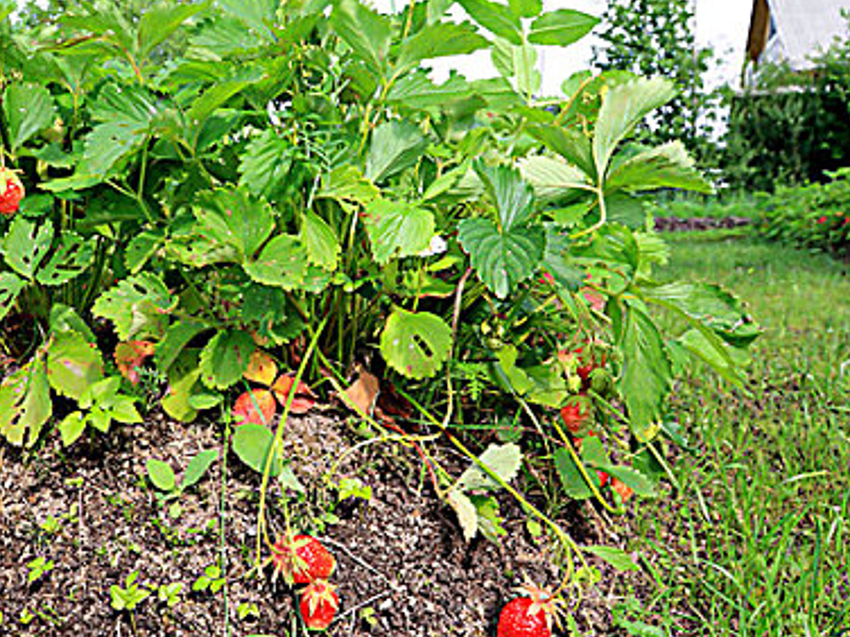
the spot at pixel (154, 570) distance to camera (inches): 23.0
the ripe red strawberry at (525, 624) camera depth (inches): 22.0
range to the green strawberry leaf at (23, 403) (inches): 24.7
